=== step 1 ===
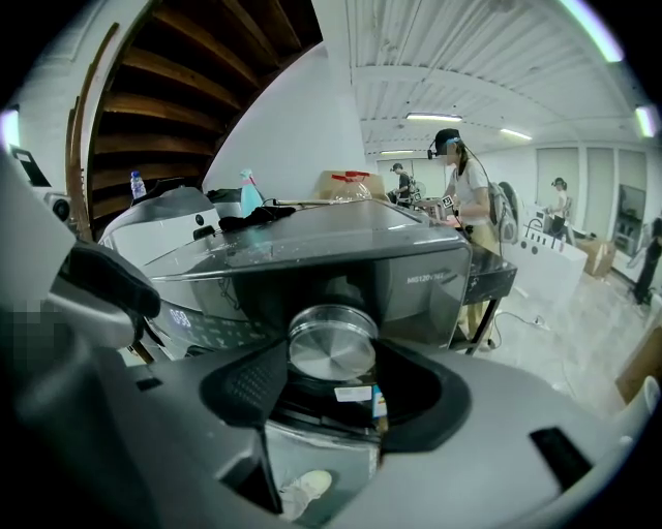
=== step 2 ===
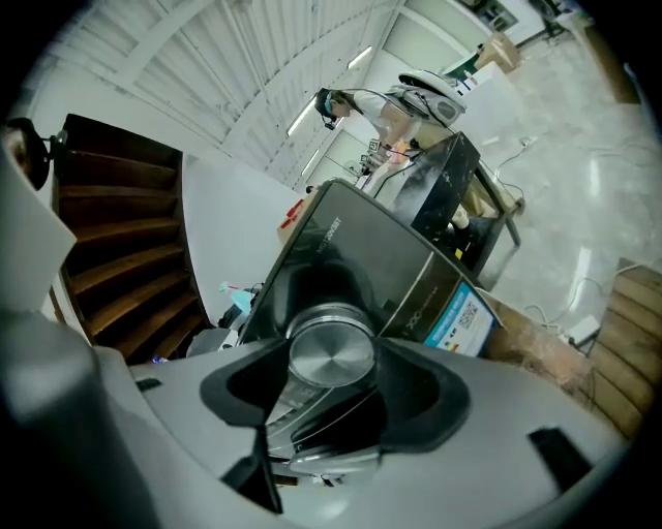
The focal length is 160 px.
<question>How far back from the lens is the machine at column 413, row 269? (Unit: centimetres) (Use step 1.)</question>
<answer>Looks like 9.1 cm.</answer>
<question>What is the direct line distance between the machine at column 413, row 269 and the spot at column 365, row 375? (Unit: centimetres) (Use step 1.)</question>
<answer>The distance is about 11.1 cm.</answer>
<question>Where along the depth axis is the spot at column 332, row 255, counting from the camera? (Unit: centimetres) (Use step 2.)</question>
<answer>About 10.2 cm.</answer>
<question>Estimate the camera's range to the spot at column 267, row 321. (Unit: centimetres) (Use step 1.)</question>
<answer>I'd say 11.0 cm.</answer>
